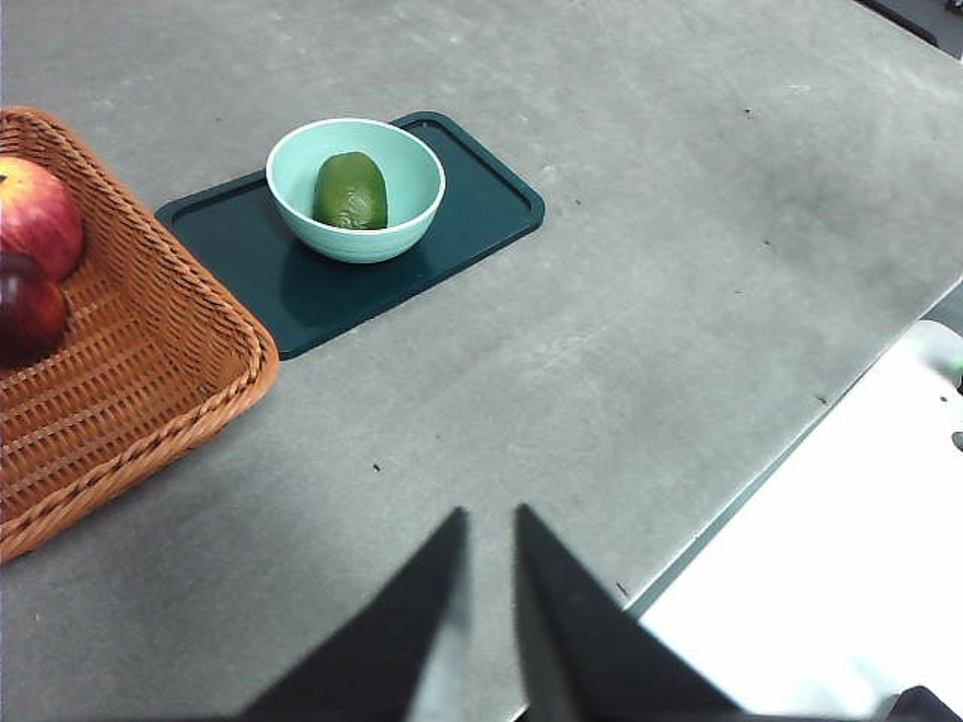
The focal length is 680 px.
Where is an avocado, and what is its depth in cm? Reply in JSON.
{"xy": [349, 191], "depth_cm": 48.3}
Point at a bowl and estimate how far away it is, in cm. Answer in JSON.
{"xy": [413, 172], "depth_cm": 51.5}
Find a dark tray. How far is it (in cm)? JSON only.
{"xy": [309, 297], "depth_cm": 47.8}
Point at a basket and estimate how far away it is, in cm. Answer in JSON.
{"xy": [161, 360], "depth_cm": 41.9}
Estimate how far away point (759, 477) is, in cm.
45.2
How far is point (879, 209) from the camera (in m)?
0.649
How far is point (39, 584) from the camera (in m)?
0.345
